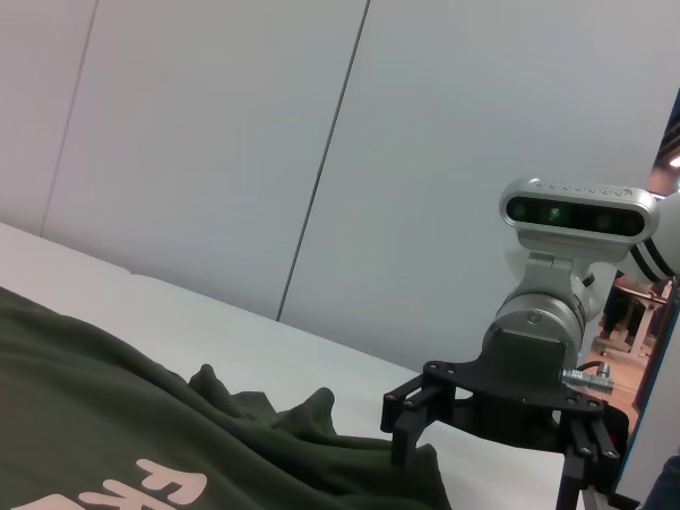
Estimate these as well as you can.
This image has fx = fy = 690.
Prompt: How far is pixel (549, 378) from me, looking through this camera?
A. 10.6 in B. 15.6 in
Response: B.

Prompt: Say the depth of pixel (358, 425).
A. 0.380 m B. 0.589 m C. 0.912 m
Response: B.

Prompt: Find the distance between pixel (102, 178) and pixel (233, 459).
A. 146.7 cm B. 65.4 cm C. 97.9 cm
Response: B.

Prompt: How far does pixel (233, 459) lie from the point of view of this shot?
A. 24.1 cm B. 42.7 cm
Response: B.

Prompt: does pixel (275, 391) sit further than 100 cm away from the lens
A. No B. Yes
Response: A.

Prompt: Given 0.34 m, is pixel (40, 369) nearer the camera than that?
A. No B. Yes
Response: A.

